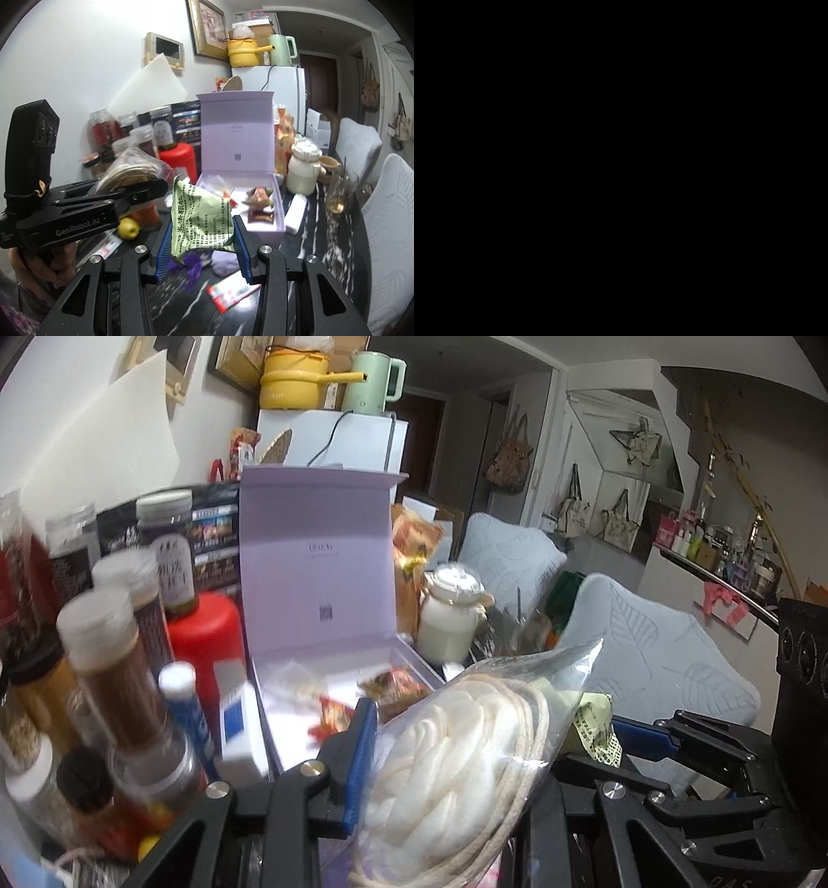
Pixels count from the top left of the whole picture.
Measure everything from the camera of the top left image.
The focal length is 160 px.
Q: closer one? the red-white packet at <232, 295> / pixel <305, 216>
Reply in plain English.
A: Of pixel <305, 216> and the red-white packet at <232, 295>, the one nearer the lens is the red-white packet at <232, 295>.
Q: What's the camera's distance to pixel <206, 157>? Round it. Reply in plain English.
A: The camera is separated from pixel <206, 157> by 49 centimeters.
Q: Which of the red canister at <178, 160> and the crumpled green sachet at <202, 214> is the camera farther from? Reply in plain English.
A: Measured from the camera, the farther of the red canister at <178, 160> and the crumpled green sachet at <202, 214> is the red canister.
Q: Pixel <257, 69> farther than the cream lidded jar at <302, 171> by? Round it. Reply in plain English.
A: Along the optical axis, pixel <257, 69> is offset behind the cream lidded jar at <302, 171> by 48 centimeters.
